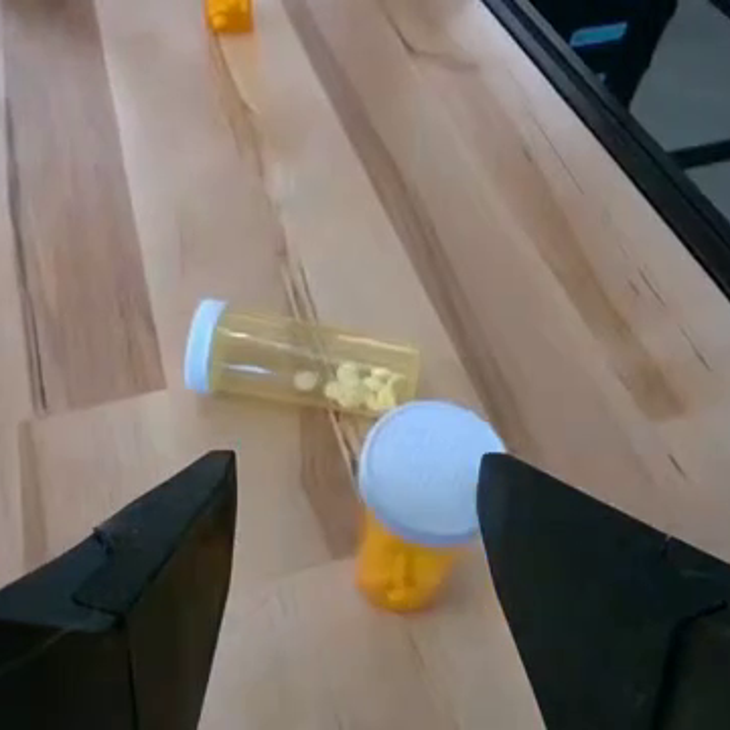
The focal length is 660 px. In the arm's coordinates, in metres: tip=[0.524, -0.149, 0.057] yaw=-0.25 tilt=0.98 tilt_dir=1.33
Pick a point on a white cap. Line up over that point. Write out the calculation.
White cap: at (422, 505)
Where the gripper would land: (370, 496)
Offset right in the image ≈ 0.010 m
Offset up in the image ≈ -0.002 m
Image right, in the arm's axes = (cos(yaw), sin(yaw)) = (cos(-0.25), sin(-0.25)) = (0.969, -0.247)
Image up, in the arm's axes = (-sin(yaw), cos(yaw)) = (0.247, 0.969)
Move = offset right * image right + offset up * image up = 0.010 * (0.969, -0.247) + (-0.002) * (0.247, 0.969) = (0.009, -0.004) m
Target = tip + move = (0.524, -0.149) + (0.009, -0.004) = (0.533, -0.153) m
Length of the move = sqrt(0.009^2 + (-0.004)^2) = 0.010 m
Already lined up (within 0.02 m)? 0.010 < 0.02, so yes
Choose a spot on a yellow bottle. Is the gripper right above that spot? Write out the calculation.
Yellow bottle: at (297, 366)
Where the gripper would land: (370, 496)
Offset right in the image ≈ -0.015 m
Offset up in the image ≈ 0.067 m
Image right, in the arm's axes = (cos(yaw), sin(yaw)) = (cos(-0.25), sin(-0.25)) = (0.969, -0.247)
Image up, in the arm's axes = (-sin(yaw), cos(yaw)) = (0.247, 0.969)
Move = offset right * image right + offset up * image up = -0.015 * (0.969, -0.247) + 0.067 * (0.247, 0.969) = (0.002, 0.069) m
Target = tip + move = (0.524, -0.149) + (0.002, 0.069) = (0.526, -0.080) m
Length of the move = sqrt(0.002^2 + 0.069^2) = 0.069 m
Lined up (within 0.02 m)? 0.069 >= 0.02, so no
